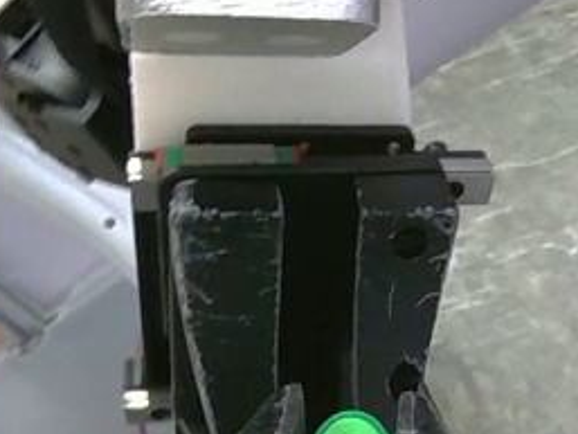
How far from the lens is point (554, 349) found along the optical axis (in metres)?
0.484

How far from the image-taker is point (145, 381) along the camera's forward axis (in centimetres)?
23.7

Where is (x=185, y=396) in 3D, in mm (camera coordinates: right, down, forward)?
(-24, 43, 212)

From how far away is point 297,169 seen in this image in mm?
183

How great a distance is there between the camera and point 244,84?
187 mm

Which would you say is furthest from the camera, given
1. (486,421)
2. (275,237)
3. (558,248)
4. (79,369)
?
(79,369)

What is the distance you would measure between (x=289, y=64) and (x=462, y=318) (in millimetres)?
380

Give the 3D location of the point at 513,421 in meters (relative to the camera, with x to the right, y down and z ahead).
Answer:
(0.123, 0.112, 0.468)

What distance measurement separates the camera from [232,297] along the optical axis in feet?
0.593

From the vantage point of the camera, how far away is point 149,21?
0.142 m

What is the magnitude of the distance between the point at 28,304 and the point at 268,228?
0.674 metres

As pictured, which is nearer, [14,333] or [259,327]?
[259,327]

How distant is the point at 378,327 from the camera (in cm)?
18.7

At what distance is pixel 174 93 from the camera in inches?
7.33

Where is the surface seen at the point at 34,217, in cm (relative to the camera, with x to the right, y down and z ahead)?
(-21.2, 0.2, 77.3)

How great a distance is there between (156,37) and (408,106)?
0.064m

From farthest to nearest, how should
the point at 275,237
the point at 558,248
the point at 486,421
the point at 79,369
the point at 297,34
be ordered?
the point at 79,369, the point at 558,248, the point at 486,421, the point at 275,237, the point at 297,34

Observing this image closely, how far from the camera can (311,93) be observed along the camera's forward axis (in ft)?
0.622

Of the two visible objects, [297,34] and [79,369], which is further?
[79,369]

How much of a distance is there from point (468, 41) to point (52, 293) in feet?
1.408

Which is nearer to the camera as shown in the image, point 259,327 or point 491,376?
point 259,327

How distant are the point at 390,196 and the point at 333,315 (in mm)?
32

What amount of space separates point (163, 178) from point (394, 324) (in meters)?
0.057
